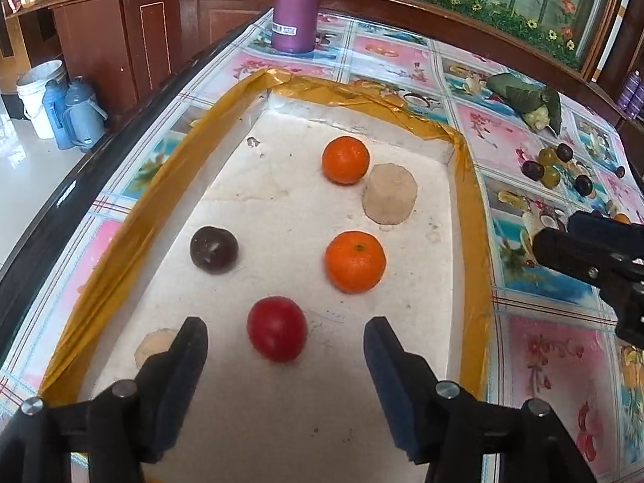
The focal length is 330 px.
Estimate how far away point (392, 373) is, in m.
0.085
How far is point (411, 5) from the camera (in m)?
0.920
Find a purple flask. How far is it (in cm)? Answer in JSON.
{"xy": [299, 24], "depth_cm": 37.6}
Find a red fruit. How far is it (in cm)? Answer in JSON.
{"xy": [276, 319], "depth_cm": 15.0}
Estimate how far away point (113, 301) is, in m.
0.146
